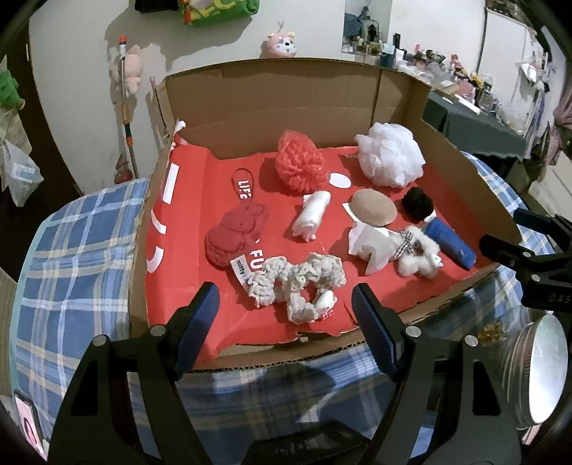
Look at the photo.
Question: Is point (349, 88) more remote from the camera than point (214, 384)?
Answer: yep

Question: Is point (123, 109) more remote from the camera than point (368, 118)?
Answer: yep

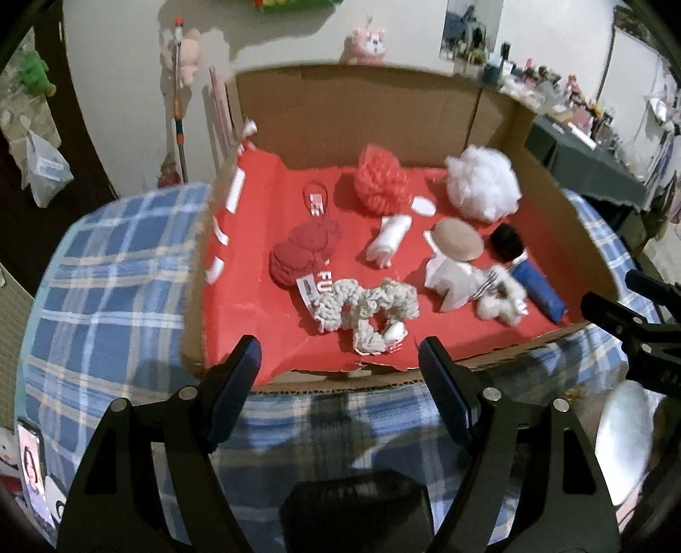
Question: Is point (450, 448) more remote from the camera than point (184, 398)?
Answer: yep

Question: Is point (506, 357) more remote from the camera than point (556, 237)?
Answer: nope

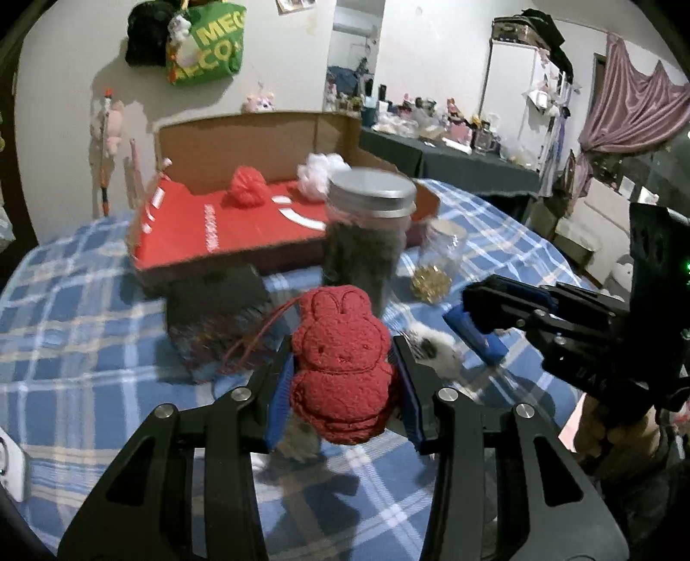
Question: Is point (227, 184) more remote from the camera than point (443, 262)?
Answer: yep

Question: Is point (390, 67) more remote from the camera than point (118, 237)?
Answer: yep

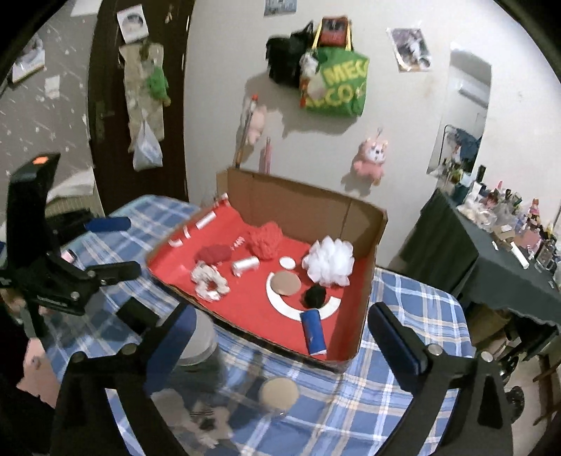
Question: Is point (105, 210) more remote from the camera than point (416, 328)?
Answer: yep

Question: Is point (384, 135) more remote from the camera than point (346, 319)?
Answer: yep

